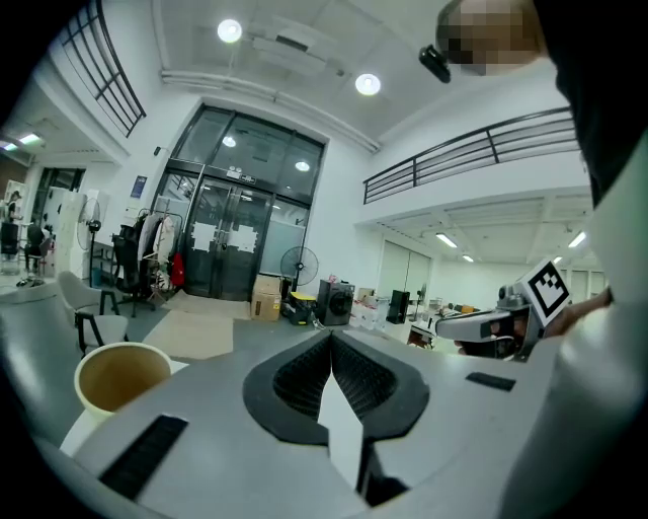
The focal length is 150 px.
For this image, determine the depth of the spot at pixel (271, 266). (Unit: cm) Answer in a sentence.
The depth is 329 centimeters.
Estimate how far from the lens the spot at pixel (288, 220) is. (Unit: cm) Tell me briefly.
Maybe 345 centimeters.
Am I right that the spot at pixel (391, 232) is closer to the camera than the spot at pixel (267, 203), or not?
no
What's the depth of the spot at pixel (346, 200) in this frame (cm)? Answer in a sentence.
The depth is 380 centimeters.
the depth at the spot at pixel (227, 216) (cm)? Answer in a sentence.
It's 279 centimeters away.
